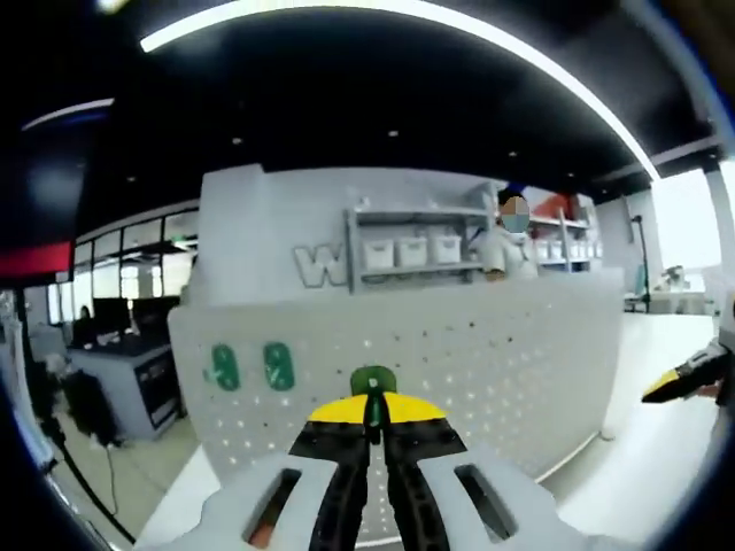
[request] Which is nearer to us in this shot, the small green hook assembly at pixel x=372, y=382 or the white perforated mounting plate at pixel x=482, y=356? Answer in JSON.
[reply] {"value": "small green hook assembly"}
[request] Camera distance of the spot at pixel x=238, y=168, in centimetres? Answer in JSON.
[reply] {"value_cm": 229.2}
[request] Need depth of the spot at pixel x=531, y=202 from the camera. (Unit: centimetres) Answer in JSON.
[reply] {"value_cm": 318.6}
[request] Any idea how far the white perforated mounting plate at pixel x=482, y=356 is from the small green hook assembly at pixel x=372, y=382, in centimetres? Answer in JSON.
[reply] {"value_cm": 15.5}
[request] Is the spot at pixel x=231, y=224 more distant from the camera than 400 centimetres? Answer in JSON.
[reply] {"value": false}
